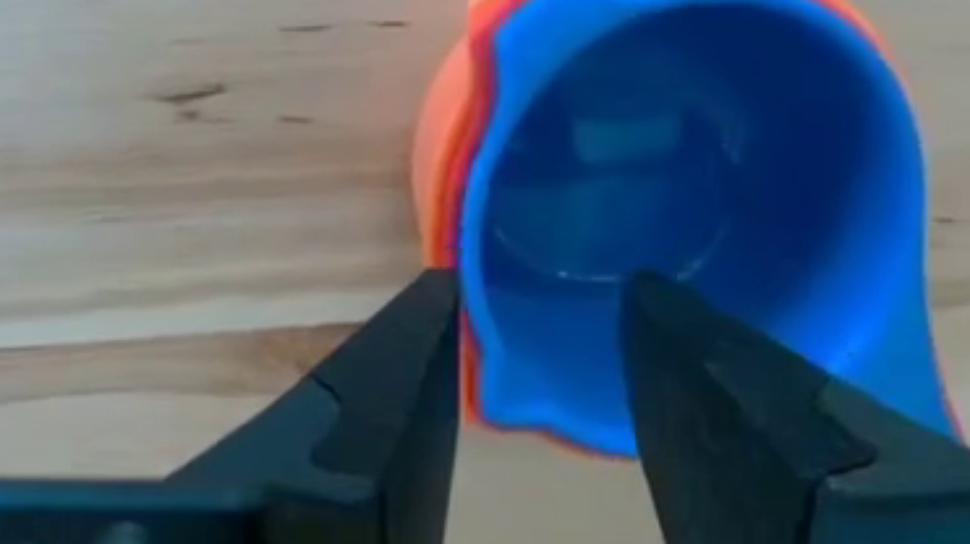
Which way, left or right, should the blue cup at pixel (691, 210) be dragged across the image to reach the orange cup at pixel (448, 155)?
left
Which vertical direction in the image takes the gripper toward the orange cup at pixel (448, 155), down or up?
up
